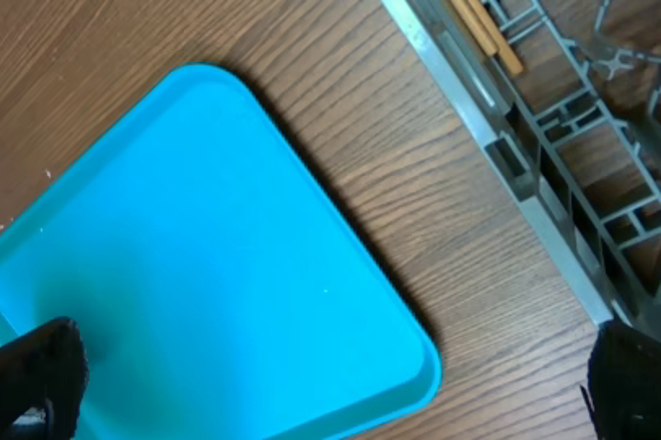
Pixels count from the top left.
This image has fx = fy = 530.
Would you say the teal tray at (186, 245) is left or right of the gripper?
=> left
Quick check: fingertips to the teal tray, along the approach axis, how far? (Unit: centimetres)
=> 29.0
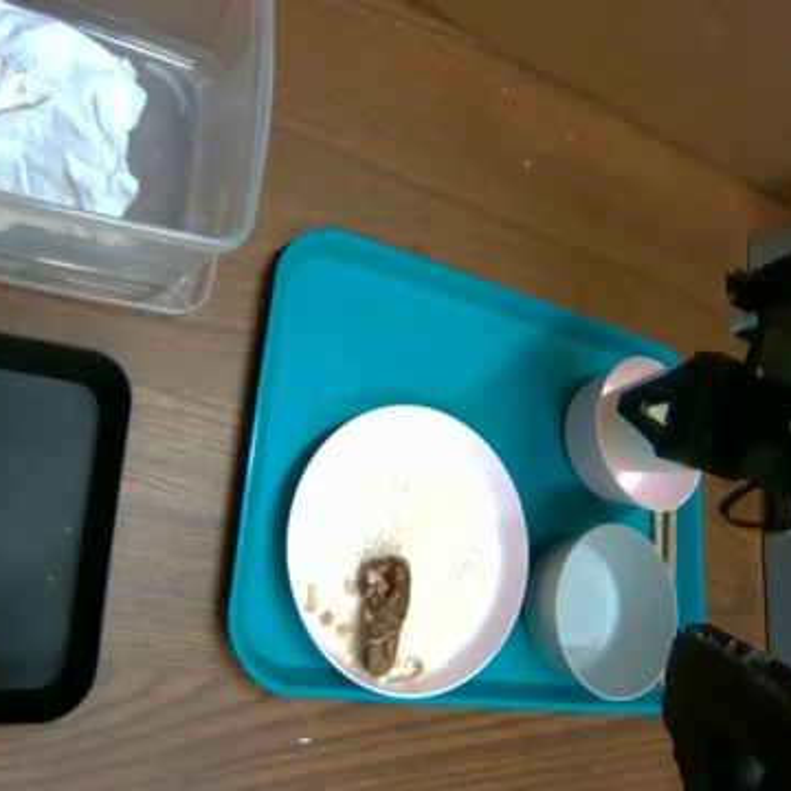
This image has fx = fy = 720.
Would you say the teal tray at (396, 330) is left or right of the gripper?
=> right
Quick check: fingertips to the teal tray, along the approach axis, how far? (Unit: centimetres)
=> 41.6
